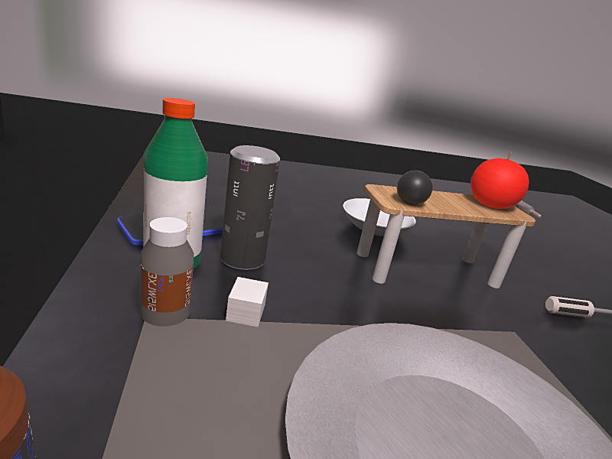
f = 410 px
does the bottle seen at (166, 273) sit closer to the lens than the screwdriver seen at (572, 307) does Answer: Yes
Where along the depth axis is the can seen at (249, 206), counting from the camera? No need to be exact. Don't use digits. Answer: Four hundred thirty-six millimetres
Tell me how far into the scene the point at (458, 400) sits, measured from the camera. No need to be exact. Don't use digits. Answer: Three hundred thirty-eight millimetres
Guess how far the point at (452, 421) is from the lens. No need to be exact. Don't use digits. Answer: Three hundred seventeen millimetres
In this picture, how far from the camera is the point at (337, 366)? No need to be exact. Don't use digits. Answer: Three hundred thirty-seven millimetres
Along the viewing direction, how far away is the point at (193, 428)? No need to be exact. Don't use digits. Answer: Two hundred seventy-nine millimetres
Roughly how far is the can seen at (249, 206) from the screwdriver seen at (572, 307) in the actual scene? No need to be exact. Don't use digits. Answer: Four hundred one millimetres
